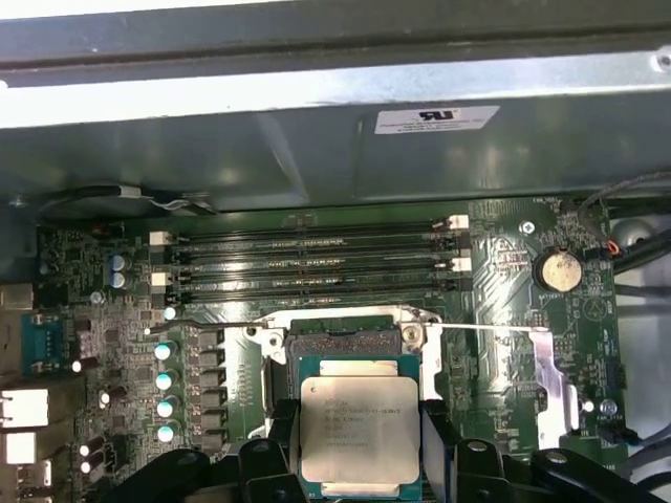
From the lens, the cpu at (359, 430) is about 15 cm away.
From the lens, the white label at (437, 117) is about 11 cm away.
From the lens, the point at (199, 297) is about 22 cm away.
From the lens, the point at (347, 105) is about 7 cm away.
